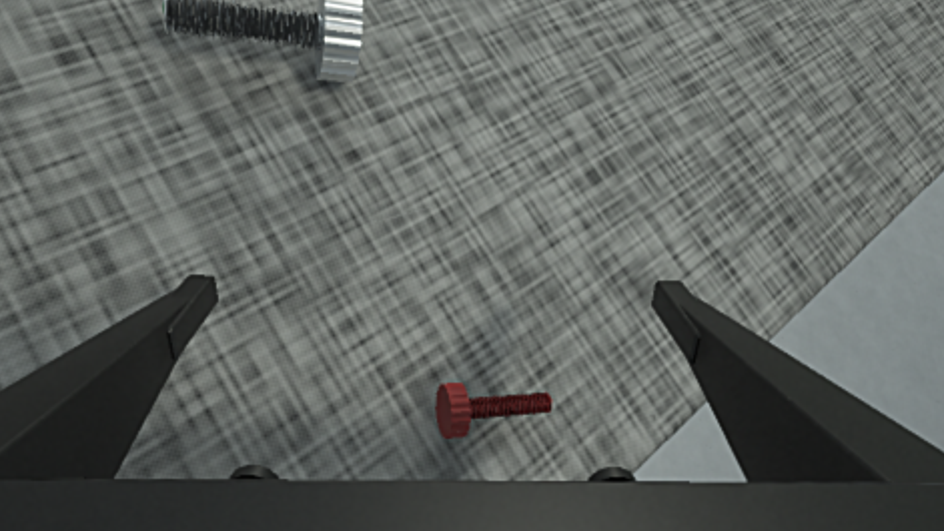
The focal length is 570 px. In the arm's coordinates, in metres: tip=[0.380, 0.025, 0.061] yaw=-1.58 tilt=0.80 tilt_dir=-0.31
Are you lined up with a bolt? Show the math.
Bolt: pixel (461, 409)
Spot straight below the gripper: (395, 324)
Offset right in the picture ≈ 0.016 m
Offset up in the picture ≈ -0.025 m
Picture right, in the arm's axes = (cos(yaw), sin(yaw)) = (cos(-1.58), sin(-1.58)) = (-0.009, -1.000)
Picture up, in the arm's axes = (-sin(yaw), cos(yaw)) = (1.000, -0.009)
Move = offset right × picture right + offset up × picture up = 0.016 × (-0.009, -1.000) + (-0.025) × (1.000, -0.009) = (-0.025, -0.016) m
New position = tip + move = (0.380, 0.025) + (-0.025, -0.016) = (0.355, 0.009) m
Length of the move = √((-0.025)² + (-0.016)²) = 0.030 m
Lined up (within 0.02 m)? 0.030 ≥ 0.02, so no
